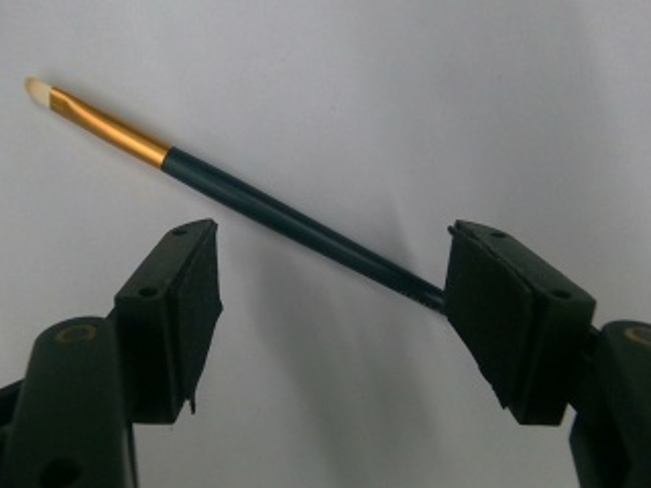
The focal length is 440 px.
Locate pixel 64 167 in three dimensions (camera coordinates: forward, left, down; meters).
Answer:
(0.120, 0.074, -0.022)

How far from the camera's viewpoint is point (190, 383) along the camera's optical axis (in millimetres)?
75

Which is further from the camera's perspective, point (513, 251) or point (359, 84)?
point (359, 84)

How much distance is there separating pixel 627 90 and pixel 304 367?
11.8 centimetres

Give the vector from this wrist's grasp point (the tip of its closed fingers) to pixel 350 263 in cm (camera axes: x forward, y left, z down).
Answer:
(0.8, -0.5, -0.3)

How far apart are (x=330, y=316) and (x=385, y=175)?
0.140 ft

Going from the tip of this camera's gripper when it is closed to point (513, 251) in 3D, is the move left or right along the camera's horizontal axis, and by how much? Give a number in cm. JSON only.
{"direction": "right", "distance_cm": 3.4}

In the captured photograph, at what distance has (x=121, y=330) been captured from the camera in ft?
0.22

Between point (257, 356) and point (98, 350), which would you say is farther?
point (257, 356)

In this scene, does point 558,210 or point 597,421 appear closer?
point 597,421

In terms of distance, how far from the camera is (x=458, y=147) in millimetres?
125

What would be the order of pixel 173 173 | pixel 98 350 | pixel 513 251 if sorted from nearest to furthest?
pixel 98 350 → pixel 513 251 → pixel 173 173

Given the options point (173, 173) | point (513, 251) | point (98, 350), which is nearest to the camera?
point (98, 350)

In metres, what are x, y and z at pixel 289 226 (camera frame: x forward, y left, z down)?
(0.118, 0.010, -0.005)

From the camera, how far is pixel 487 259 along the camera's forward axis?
8.6 cm

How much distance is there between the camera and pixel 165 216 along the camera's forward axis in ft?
0.40

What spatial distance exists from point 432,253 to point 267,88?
0.07m

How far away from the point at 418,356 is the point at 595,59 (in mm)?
95

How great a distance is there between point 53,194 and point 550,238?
14.1 cm

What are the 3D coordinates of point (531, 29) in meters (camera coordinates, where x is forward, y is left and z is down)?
(0.123, -0.056, -0.058)

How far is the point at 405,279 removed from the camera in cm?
12.5

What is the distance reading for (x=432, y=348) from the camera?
12.9cm

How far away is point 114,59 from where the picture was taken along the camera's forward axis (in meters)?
0.12

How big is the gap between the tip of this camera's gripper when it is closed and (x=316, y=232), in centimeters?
1.4

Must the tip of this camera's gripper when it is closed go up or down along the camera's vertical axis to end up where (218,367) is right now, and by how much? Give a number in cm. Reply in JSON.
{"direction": "down", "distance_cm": 2.7}

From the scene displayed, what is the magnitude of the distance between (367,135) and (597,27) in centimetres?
6.8

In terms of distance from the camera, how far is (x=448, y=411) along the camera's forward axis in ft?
0.43
